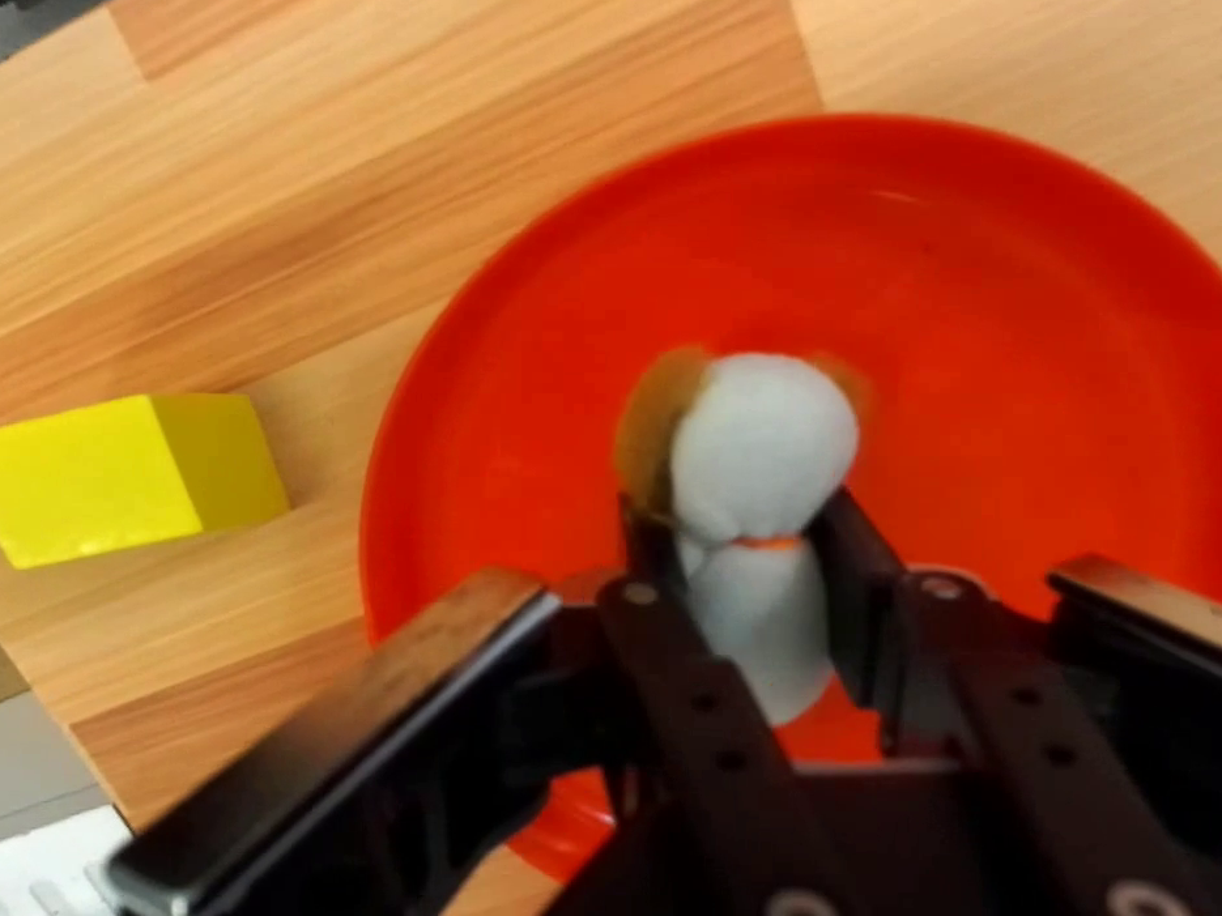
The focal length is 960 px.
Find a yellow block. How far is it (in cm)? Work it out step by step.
Pixel: (89, 485)
Edge pixels: (105, 401), (135, 547)
Span in pixels = sqrt((135 - 105)^2 + (547 - 401)^2) = 149 px
Real span: about 2.9 cm
Depth = focal length * real span / span in pixels = 960 * 2.9 / 149 = 18.7 cm
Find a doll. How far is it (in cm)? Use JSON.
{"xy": [765, 448], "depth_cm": 15.5}
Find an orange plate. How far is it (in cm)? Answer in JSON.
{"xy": [1067, 367], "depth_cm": 19.0}
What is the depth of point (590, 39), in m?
0.182
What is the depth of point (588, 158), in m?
0.189
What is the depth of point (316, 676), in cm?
23.8
